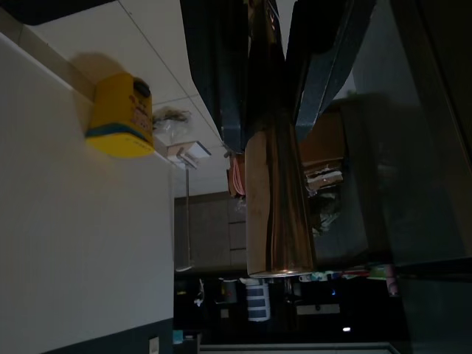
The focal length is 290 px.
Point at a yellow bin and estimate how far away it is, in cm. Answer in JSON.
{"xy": [120, 129], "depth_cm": 92.1}
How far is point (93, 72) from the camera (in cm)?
98.1
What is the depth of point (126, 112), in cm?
94.8
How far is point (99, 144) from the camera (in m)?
0.977
